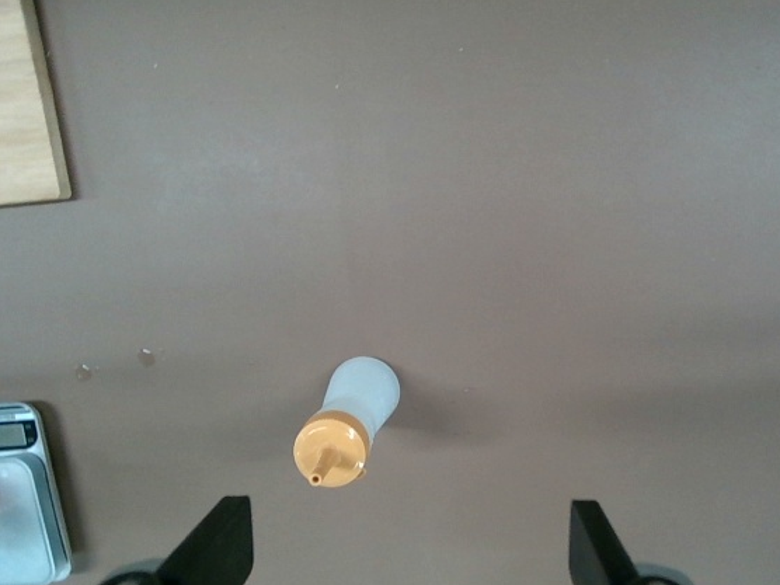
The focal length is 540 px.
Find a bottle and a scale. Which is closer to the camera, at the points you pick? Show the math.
Bottle: at (333, 444), depth ≈ 38.4 cm
Scale: at (34, 546), depth ≈ 56.7 cm
Comparison: 38.4 < 56.7
Closer to the camera: bottle
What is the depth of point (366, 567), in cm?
58.3
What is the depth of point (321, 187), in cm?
51.5
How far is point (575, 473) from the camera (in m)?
0.546
